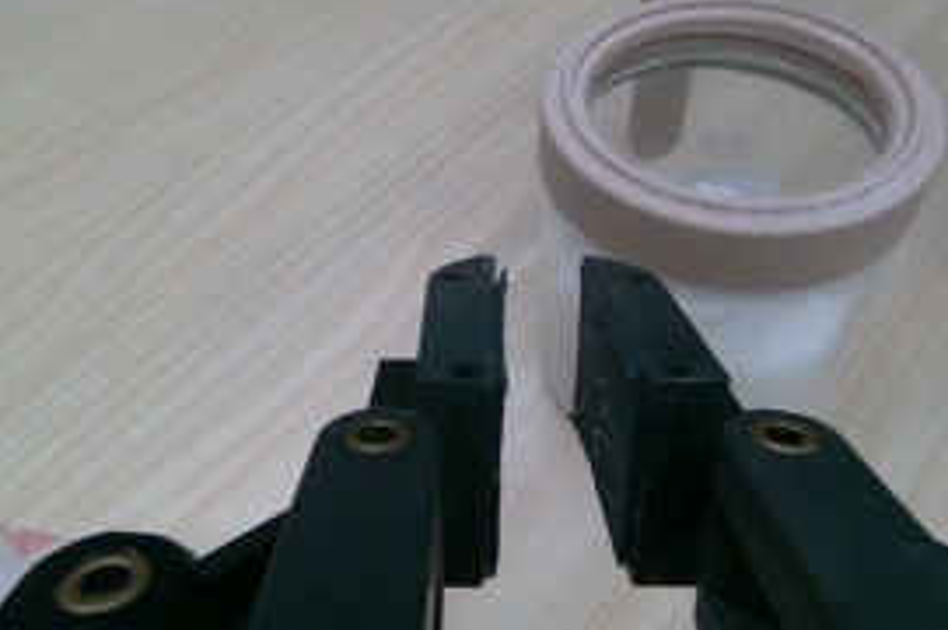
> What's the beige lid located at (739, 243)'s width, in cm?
Approximately 7.2 cm.
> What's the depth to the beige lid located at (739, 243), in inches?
Approximately 5.2 in.
